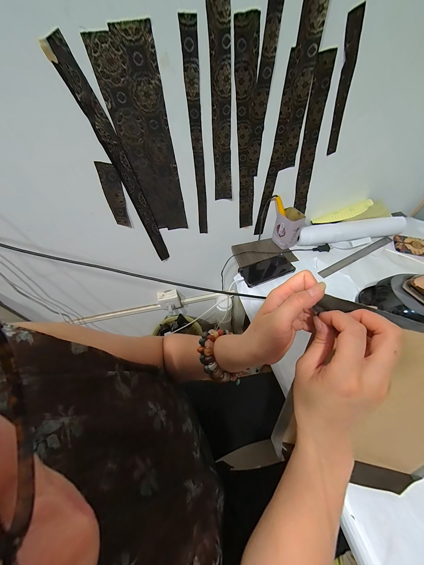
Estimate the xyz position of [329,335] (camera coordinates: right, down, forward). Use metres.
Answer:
(0.122, 0.055, 0.204)

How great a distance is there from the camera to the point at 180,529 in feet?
0.64

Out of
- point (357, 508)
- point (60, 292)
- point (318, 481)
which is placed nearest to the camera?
point (318, 481)

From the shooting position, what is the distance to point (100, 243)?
2.079ft

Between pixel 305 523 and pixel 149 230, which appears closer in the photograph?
pixel 305 523

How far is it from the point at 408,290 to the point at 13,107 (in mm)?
999

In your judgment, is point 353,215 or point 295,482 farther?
point 353,215

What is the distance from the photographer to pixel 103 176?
0.49 meters

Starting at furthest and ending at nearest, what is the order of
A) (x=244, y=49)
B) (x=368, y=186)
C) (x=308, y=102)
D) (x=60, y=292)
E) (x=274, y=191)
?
(x=60, y=292)
(x=368, y=186)
(x=274, y=191)
(x=308, y=102)
(x=244, y=49)

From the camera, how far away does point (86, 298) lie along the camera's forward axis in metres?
0.81

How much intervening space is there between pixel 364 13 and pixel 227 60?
262mm

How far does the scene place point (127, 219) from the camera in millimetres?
579

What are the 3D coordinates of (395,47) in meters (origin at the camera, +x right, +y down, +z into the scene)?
(0.378, -0.484, 0.408)

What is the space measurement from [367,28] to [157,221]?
59.9 cm

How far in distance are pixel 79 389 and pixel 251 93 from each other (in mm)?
596

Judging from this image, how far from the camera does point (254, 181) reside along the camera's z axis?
571 mm

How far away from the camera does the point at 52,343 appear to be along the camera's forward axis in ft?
0.72

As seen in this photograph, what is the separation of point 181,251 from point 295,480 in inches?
25.14

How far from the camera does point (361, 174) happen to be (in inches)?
24.83

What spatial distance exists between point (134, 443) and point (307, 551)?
193 mm

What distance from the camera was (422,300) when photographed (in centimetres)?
42.7

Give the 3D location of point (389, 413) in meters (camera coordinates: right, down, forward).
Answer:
(0.245, 0.181, 0.273)
